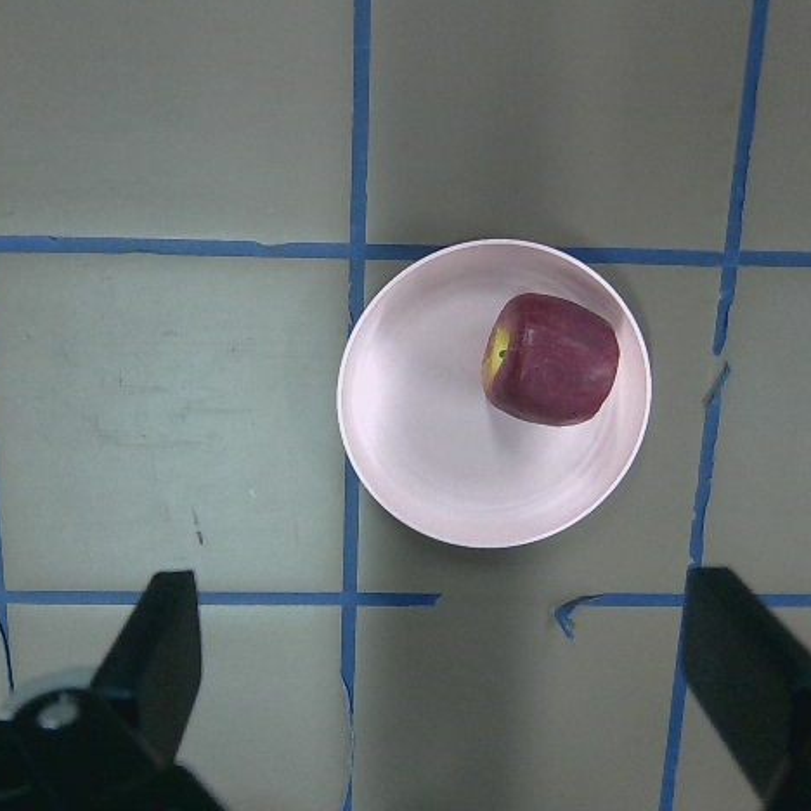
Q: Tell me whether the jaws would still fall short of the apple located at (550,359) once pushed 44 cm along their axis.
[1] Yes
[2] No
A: [2]
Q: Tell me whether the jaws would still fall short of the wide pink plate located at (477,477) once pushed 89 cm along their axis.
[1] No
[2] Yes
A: [1]
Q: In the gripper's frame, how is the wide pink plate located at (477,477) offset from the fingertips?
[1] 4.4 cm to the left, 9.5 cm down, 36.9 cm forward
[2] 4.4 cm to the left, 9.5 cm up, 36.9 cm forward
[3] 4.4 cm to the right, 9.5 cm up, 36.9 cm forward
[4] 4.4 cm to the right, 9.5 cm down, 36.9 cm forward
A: [4]
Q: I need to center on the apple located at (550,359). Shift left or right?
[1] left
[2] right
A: [2]
